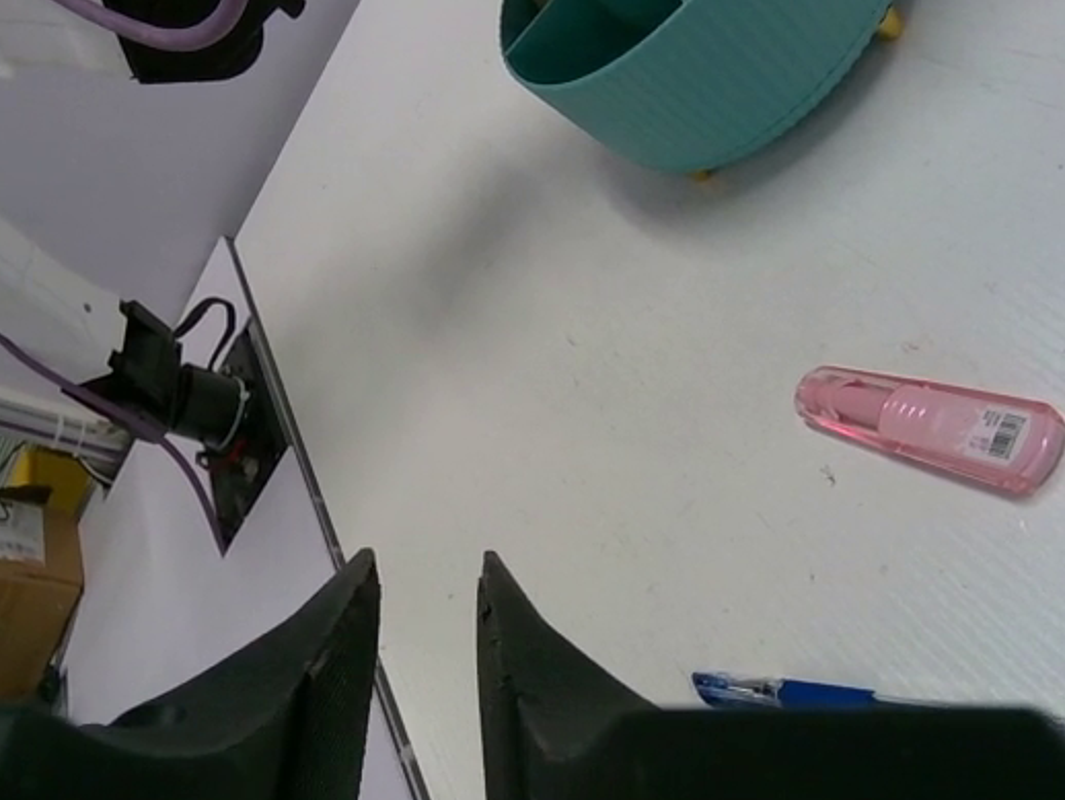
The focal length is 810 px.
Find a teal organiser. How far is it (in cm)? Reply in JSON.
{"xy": [687, 73], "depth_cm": 29.1}
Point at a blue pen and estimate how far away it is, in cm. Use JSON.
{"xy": [718, 689], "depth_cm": 29.3}
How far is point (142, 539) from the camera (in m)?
0.864
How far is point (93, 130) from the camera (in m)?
0.803
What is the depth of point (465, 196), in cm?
53.2
